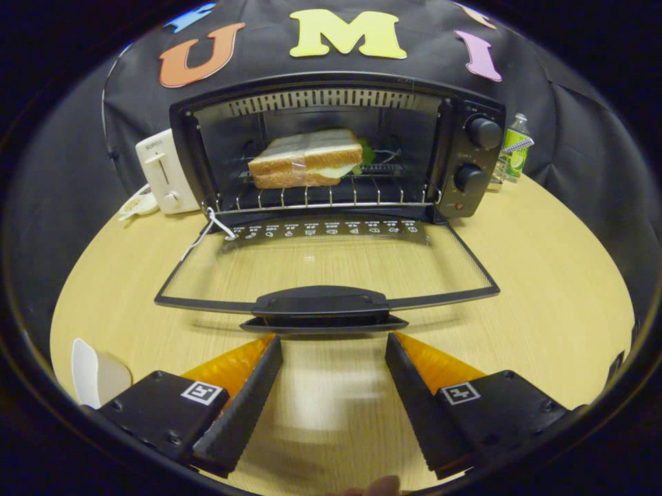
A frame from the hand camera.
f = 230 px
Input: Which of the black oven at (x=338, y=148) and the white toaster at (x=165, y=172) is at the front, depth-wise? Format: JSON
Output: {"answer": "black oven"}
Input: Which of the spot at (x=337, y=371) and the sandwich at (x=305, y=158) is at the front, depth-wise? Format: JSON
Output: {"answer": "spot at (x=337, y=371)"}
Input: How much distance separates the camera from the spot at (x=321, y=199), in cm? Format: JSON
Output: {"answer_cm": 23}
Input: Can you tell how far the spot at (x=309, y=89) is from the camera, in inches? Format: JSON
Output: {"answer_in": 6}
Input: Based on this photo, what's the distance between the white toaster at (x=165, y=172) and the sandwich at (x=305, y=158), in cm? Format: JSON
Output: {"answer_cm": 22}
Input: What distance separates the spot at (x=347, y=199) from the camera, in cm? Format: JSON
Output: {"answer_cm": 23}
